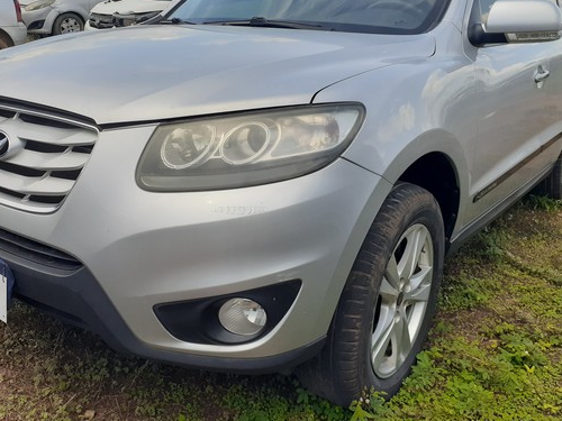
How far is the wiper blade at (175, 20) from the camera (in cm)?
277.9
